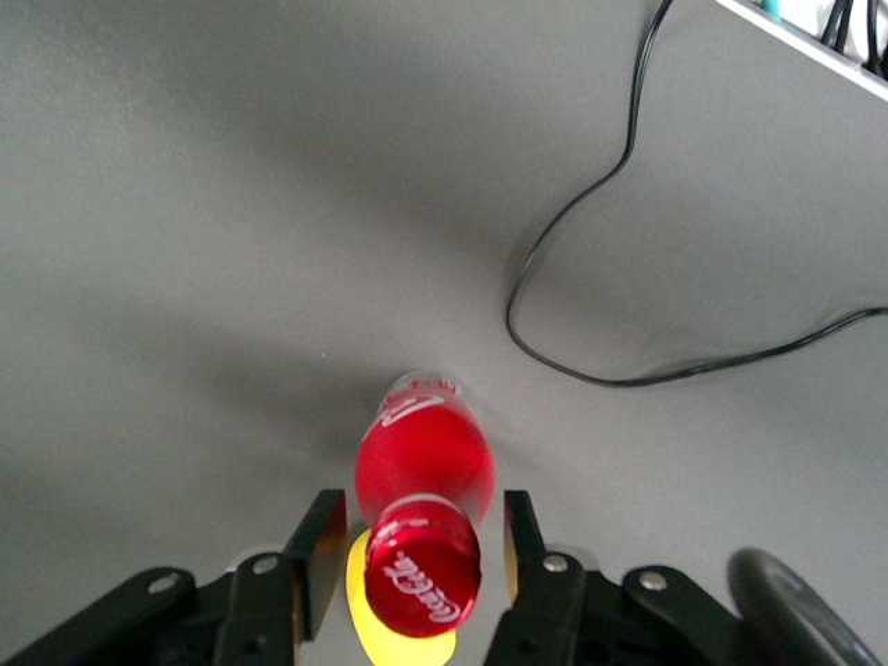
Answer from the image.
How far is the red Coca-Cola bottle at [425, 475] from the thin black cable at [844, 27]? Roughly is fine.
About 35 cm.
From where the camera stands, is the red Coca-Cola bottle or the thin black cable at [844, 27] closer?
The red Coca-Cola bottle.
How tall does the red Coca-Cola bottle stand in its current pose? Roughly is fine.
About 18 cm.
